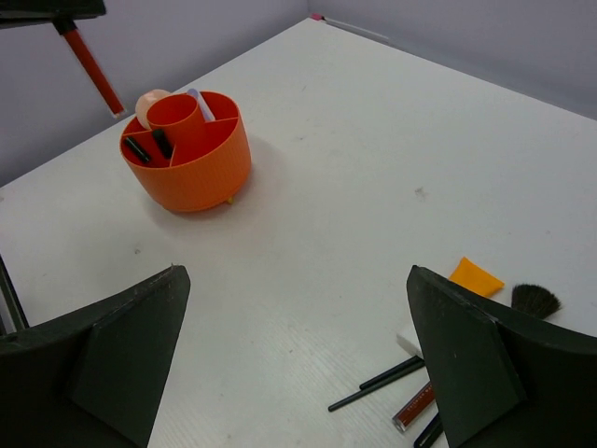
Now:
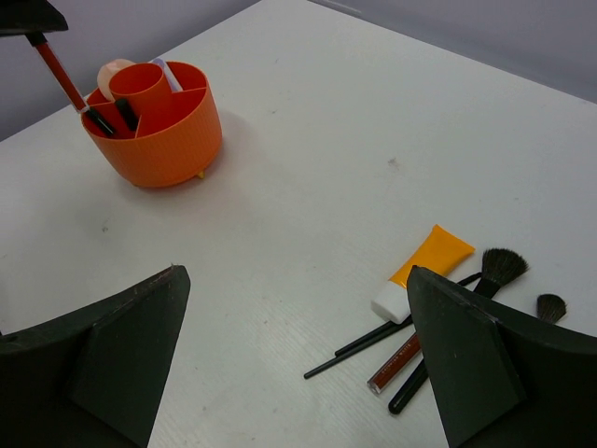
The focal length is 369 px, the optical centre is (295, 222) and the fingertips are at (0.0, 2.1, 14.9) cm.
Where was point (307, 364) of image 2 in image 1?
[331, 396]
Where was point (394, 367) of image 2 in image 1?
[419, 404]
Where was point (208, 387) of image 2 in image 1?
[233, 415]
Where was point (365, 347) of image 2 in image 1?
[390, 382]
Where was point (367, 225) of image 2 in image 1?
[393, 255]
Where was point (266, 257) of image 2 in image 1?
[292, 284]
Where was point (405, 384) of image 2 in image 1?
[431, 423]
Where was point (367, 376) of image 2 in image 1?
[391, 412]
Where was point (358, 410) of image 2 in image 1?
[382, 446]
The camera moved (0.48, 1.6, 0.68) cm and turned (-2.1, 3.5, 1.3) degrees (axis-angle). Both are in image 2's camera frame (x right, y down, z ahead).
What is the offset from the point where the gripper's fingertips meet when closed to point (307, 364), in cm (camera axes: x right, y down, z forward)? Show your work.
Match in image 1: (331, 396)
Lens distortion: small, but the parallax is too slight for a reliable depth
Depth by eye ≈ 31.9 cm
Right of the camera = (x − centre x) × depth ÷ focal length = (307 − 295) × 31.9 ÷ 369 = 1.0 cm
Down from the camera = (y − centre y) × depth ÷ focal length = (364 − 222) × 31.9 ÷ 369 = 12.3 cm
Offset = (right, down, depth) − fingertips = (1.0, 12.3, 31.9) − (0.0, 2.1, 14.9) = (1.0, 10.2, 17.0) cm
If I closed now, would that point be between the fingertips? no
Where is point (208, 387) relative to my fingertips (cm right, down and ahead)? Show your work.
Match in image 1: (233, 415)
Lens distortion: small
With the camera's turn undone = (233, 415) rotated by (2.1, -3.5, -1.3) degrees = (215, 402)
Parallax in y = 402 − 387 = 15 px
Pixels from centre = 402 − 222 = 180 px
Depth = (focal length × move down − pixels from centre × move ahead) ÷ parallax = (369 × 1.6 − 180 × 0.68) ÷ 15 = (590.4 − 122.4) ÷ 15 = 468 ÷ 15 = 31.2 cm
Right of the camera ≈ -7.4 cm
Down from the camera ≈ 14.1 cm
Offset = (right, down, depth) − fingertips = (-7.4, 14.1, 31.2) − (0.0, 2.1, 14.9) = (-7.4, 12.0, 16.3) cm
If I closed now, would that point be between the fingertips? no
